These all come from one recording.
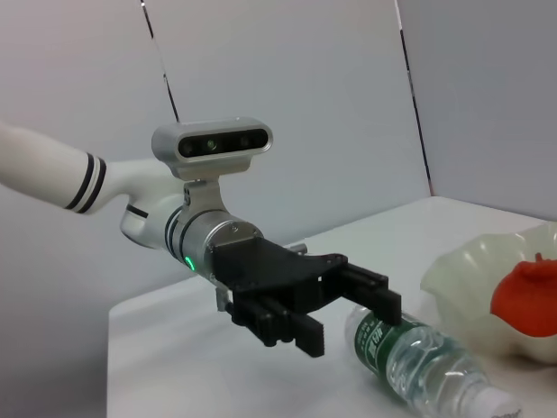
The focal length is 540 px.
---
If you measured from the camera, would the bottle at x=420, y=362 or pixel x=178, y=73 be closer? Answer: the bottle at x=420, y=362
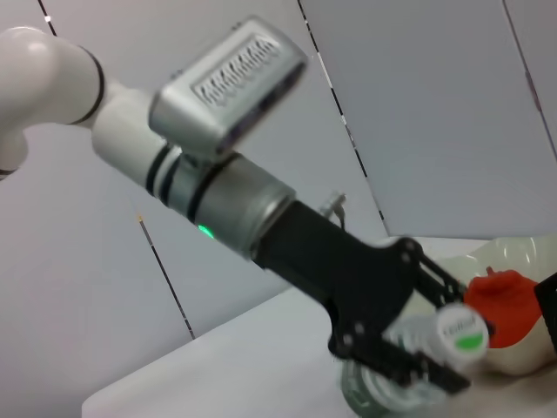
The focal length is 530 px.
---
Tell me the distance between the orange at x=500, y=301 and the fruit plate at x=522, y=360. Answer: 2.0 inches
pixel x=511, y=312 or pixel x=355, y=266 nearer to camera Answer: pixel x=355, y=266
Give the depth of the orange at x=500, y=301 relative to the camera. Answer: 17.5 inches
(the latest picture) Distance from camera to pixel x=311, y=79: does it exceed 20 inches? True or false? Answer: true
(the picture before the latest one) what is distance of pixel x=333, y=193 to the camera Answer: 37.7 inches
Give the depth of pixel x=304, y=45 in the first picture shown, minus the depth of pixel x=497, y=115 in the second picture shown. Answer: 9.6 inches
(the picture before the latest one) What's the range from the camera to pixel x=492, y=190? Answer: 32.8 inches
